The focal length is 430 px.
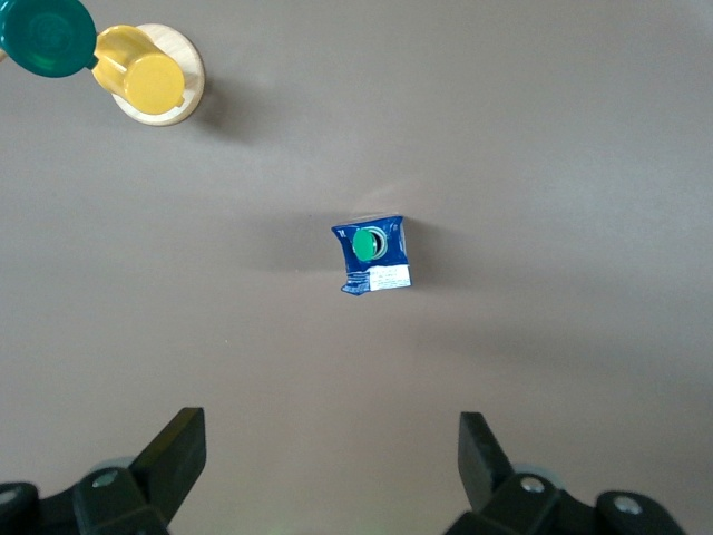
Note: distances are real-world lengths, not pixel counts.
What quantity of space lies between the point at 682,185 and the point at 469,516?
66.8 cm

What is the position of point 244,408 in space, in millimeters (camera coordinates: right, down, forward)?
(-180, 212, 670)

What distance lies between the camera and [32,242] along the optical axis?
0.64 meters

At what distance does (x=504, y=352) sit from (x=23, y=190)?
745 millimetres

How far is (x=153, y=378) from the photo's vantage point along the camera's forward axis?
66.9 cm

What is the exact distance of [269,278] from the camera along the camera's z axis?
2.078ft

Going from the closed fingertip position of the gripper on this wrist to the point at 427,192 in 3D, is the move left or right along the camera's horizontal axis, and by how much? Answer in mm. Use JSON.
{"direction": "right", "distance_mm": 104}

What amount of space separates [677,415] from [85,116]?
96.5 centimetres

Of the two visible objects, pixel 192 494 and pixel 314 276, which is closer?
pixel 314 276

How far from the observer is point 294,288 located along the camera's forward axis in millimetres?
634

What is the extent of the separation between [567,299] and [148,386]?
64.6 cm

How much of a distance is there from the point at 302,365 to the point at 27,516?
56.4 centimetres

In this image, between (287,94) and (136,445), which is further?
(136,445)

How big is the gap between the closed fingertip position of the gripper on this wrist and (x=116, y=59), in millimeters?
458

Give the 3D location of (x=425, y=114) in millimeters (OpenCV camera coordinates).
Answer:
(88, -214, 583)

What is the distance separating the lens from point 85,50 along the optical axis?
0.34 metres

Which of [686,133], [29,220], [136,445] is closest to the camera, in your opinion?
[686,133]

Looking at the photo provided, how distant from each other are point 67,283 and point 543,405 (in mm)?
741

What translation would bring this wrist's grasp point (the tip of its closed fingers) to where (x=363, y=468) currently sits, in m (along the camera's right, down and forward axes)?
(0.016, 0.247, 0.512)

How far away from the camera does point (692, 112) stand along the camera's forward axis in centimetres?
56.6

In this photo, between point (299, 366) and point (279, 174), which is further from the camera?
point (299, 366)

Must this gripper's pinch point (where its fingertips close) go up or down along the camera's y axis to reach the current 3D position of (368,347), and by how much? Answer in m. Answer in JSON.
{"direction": "down", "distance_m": 0.049}

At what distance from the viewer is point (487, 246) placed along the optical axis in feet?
2.00

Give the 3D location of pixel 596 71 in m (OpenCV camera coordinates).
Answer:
(0.311, -0.264, 0.563)

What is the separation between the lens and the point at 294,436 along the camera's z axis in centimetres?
67.4

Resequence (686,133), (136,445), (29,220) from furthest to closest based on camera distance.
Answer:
(136,445), (29,220), (686,133)

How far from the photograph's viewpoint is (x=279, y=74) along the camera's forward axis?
58.4 centimetres
